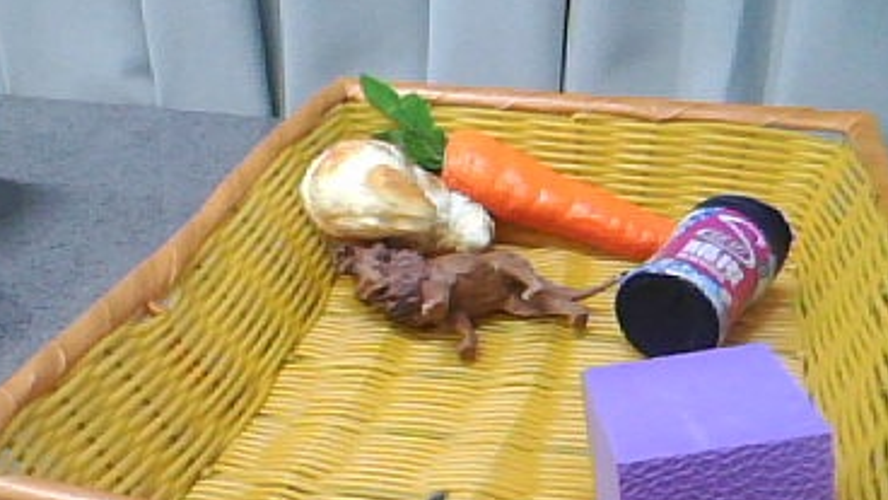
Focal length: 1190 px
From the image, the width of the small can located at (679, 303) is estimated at 4.3 cm.
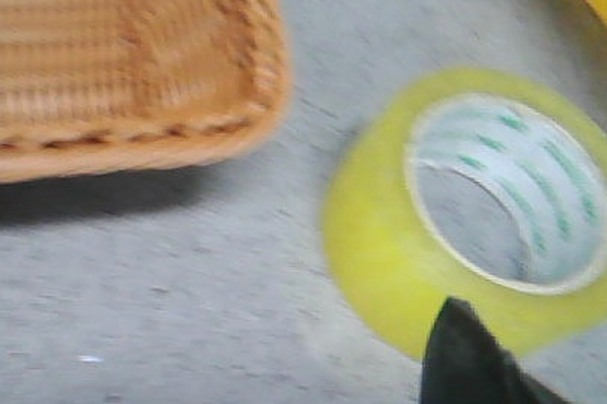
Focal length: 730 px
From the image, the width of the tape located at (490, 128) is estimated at 11.7 cm.
